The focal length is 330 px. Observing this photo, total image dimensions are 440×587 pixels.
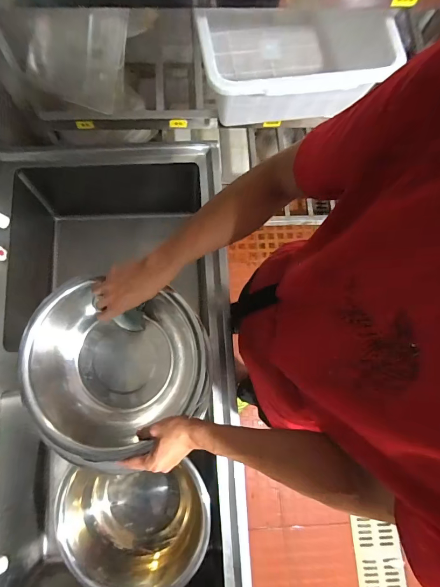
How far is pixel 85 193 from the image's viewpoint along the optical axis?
1008mm

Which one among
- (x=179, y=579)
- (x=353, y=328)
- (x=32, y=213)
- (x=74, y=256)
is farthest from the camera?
(x=74, y=256)

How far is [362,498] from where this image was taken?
0.382 meters

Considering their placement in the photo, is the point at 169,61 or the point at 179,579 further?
the point at 169,61

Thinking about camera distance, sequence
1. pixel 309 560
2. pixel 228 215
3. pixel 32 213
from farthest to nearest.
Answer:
pixel 309 560, pixel 32 213, pixel 228 215

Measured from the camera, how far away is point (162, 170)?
93.6 cm

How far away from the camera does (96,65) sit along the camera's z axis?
830 millimetres

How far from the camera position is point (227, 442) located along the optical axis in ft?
1.568

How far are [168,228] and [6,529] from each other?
105.3cm

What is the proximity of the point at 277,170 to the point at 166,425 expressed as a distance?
1.403 ft

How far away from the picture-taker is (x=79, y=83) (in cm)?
79.6

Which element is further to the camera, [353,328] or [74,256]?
[74,256]

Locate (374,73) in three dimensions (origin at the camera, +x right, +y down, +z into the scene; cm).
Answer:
(32.9, -47.5, 77.1)

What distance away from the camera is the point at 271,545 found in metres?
1.391

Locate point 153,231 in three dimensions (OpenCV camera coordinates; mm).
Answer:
(-250, -223, 1187)

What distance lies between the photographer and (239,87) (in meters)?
0.717

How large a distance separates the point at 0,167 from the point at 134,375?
70.7cm

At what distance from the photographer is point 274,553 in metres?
1.382

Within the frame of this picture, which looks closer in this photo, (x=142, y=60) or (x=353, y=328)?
(x=353, y=328)

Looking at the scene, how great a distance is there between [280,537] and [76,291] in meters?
1.473

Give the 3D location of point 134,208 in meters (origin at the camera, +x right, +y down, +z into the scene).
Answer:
(-0.298, -0.287, 1.107)

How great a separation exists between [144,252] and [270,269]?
2.481 ft

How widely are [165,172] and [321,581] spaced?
1.778 metres
